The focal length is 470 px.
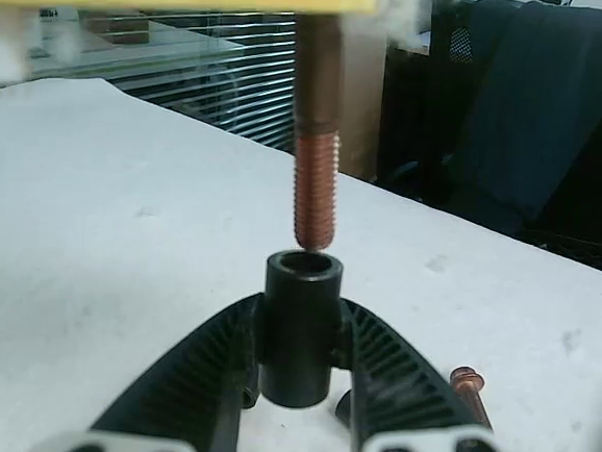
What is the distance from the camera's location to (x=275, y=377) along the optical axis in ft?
0.409

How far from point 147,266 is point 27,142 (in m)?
0.262

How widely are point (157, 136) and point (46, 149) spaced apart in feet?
0.378

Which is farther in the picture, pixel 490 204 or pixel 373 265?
pixel 490 204

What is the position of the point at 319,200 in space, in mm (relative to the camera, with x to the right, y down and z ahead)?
(4, -6, 113)

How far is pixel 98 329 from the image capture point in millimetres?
283

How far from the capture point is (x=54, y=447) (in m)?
0.073

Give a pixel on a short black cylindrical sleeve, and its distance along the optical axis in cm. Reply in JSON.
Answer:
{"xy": [301, 315], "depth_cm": 11.7}

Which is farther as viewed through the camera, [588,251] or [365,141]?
[365,141]

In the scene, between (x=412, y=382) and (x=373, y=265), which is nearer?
(x=412, y=382)

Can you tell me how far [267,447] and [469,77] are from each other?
435 mm

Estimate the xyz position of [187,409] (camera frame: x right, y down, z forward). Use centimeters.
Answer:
(-2.0, 3.3, 8.6)

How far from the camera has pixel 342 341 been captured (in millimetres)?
119

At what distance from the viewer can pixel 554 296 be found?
0.358 m

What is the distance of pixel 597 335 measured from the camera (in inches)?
12.67

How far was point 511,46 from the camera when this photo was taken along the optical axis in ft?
1.424

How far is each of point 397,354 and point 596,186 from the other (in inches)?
21.21

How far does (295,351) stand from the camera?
0.121 m
